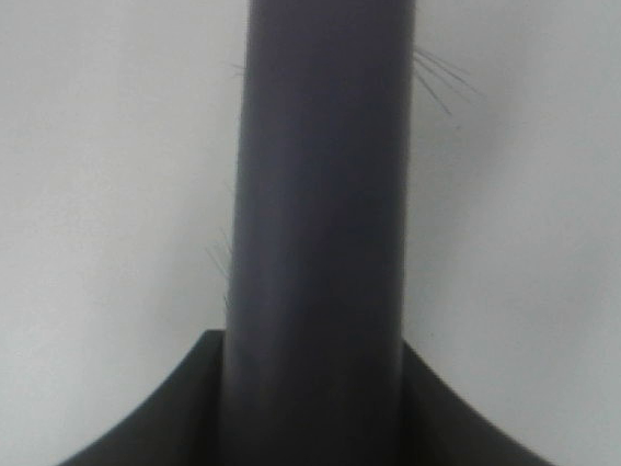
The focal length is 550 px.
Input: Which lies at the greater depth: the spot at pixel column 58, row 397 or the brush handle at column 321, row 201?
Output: The spot at pixel column 58, row 397
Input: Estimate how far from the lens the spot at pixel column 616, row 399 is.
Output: 0.239 m
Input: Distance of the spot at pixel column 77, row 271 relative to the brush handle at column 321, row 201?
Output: 0.147 m
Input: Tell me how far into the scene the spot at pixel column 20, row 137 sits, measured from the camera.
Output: 0.197 m
